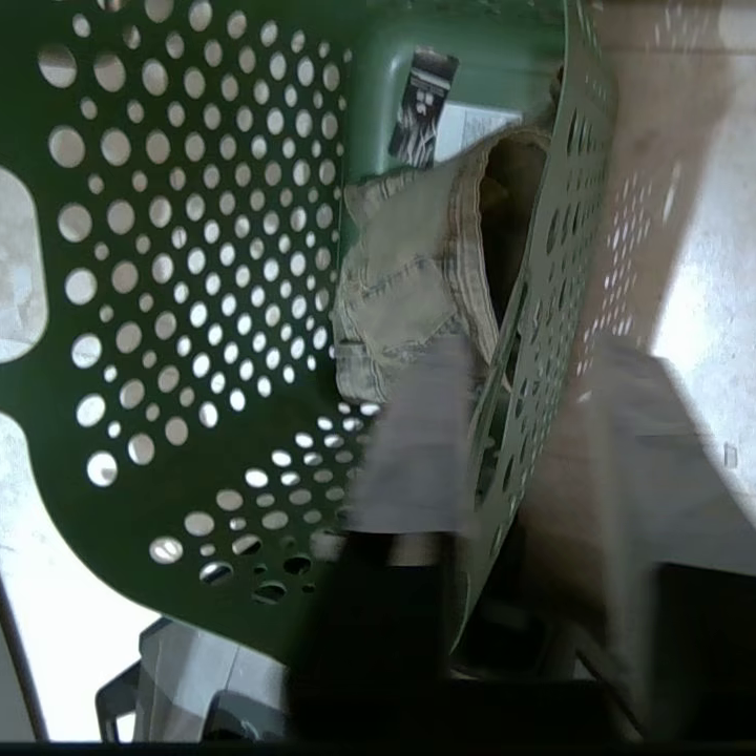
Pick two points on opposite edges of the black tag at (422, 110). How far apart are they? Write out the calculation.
True size ≈ 8.6 cm
Opposite edges: (408, 163), (438, 54)
Size in the image = sqrt((438 - 408)^2 + (163 - 54)^2) = 113 px
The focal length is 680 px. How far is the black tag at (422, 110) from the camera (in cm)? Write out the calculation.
Depth = focal length * true size / size in the image = 680 * 8.6 / 113 = 51.8 cm
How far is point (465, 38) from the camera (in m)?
0.520
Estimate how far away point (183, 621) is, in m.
0.399
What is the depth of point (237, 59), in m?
0.443
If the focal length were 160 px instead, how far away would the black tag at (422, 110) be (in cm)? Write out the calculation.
Depth = focal length * true size / size in the image = 160 * 8.6 / 113 = 12.2 cm
